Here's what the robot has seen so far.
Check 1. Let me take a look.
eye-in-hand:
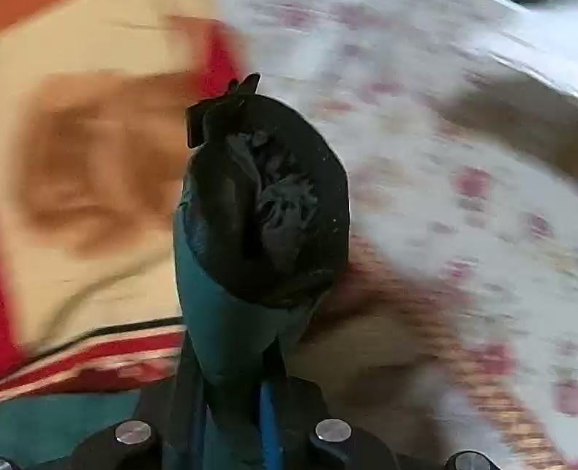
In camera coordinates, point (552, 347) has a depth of 0.180 m.
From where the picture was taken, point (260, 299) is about 0.076 m away.
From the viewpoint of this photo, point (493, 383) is 0.178 m away.
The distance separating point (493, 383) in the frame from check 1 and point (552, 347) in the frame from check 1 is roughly 0.035 m.
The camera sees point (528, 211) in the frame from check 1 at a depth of 0.233 m.
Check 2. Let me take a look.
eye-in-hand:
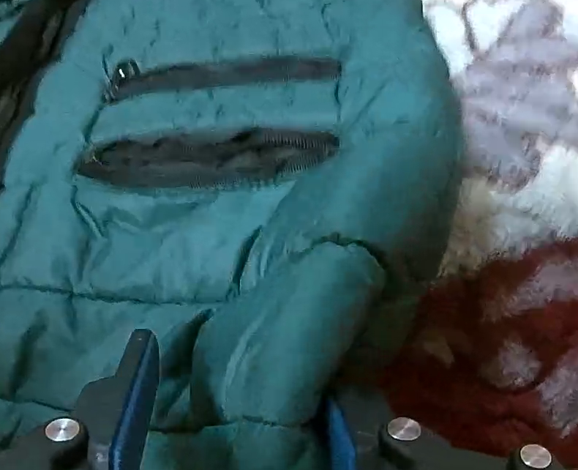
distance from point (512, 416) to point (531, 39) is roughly 0.181 m
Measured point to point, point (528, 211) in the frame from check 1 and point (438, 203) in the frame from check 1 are 0.055 m apart.
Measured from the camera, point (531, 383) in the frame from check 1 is 0.172 m away.
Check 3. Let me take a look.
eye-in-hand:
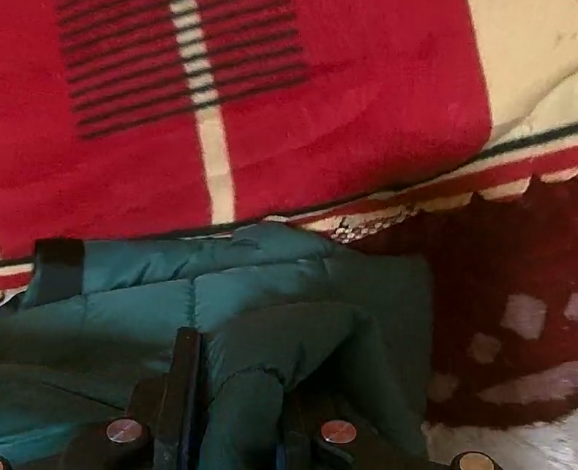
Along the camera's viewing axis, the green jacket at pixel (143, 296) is 0.181 m out.
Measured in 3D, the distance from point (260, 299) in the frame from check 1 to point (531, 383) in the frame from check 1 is 0.159 m.
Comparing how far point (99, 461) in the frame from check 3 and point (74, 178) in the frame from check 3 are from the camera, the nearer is point (99, 461) in the frame from check 3.
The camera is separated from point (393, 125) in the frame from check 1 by 0.314 m.
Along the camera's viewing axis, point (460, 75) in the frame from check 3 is 0.198 m out.
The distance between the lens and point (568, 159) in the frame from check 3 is 0.202 m.
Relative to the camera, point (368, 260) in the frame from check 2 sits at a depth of 0.104 m.
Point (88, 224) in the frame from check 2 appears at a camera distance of 0.161 m.
